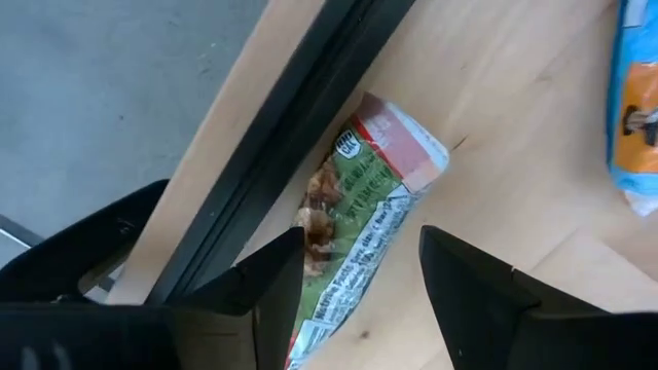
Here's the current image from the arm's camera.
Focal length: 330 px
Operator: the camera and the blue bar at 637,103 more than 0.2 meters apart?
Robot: no
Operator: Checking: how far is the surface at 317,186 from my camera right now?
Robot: In camera coordinates, the surface at 317,186 has a depth of 0.110 meters.
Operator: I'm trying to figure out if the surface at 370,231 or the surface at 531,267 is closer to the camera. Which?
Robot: Looking at the surface at 370,231 and the surface at 531,267, the camera sits closer to the surface at 370,231.
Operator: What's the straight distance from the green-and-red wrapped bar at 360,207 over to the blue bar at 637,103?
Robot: The 3D distance between the green-and-red wrapped bar at 360,207 and the blue bar at 637,103 comes to 0.084 meters.
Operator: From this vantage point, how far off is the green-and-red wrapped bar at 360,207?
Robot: The camera sees the green-and-red wrapped bar at 360,207 at a depth of 0.103 meters.
